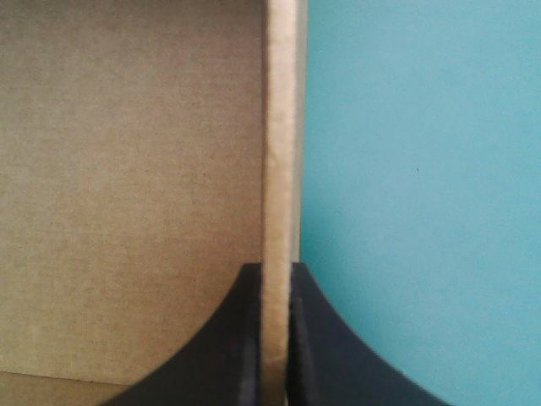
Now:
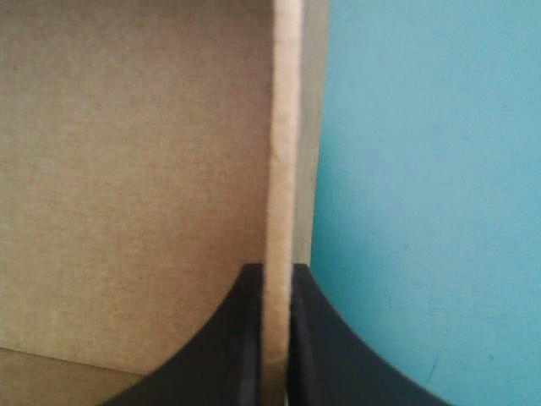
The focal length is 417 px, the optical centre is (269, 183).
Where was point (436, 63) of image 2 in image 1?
[363, 135]
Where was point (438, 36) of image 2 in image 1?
[364, 116]
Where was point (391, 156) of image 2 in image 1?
[328, 204]
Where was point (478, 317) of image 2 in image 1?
[391, 336]
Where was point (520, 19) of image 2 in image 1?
[425, 105]
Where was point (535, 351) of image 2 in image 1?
[437, 367]
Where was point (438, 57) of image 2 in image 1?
[364, 131]
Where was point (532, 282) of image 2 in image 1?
[434, 308]
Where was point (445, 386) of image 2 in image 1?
hidden
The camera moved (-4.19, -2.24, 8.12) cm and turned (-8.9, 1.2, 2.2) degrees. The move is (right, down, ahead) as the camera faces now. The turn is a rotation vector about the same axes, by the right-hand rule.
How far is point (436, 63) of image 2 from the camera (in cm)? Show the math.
Match in image 1: (363, 135)
Lens distortion: small
With the camera's turn undone = (363, 135) rotated by (8.9, -1.2, -2.2) degrees = (353, 64)
Disparity in x = 353 − 436 = -83 px
Pixels from centre = 353 − 269 = 84 px
Depth = (focal length × move right − pixels from centre × move ahead) ÷ disparity = (417 × (-4.19) − 84 × 8.12) ÷ (-83) = (-1747.23 − 682.08) ÷ (-83) = -2429.31 ÷ (-83) = 29.3 cm
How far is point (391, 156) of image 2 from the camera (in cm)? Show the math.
Match in image 1: (328, 204)
Lens distortion: small
With the camera's turn undone = (328, 204) rotated by (8.9, -1.2, -2.2) degrees = (319, 137)
Disparity in x = 319 − 391 = -72 px
Pixels from centre = 319 − 269 = 50 px
Depth = (focal length × move right − pixels from centre × move ahead) ÷ disparity = (417 × (-4.19) − 50 × 8.12) ÷ (-72) = (-1747.23 − 406) ÷ (-72) = -2153.23 ÷ (-72) = 29.9 cm
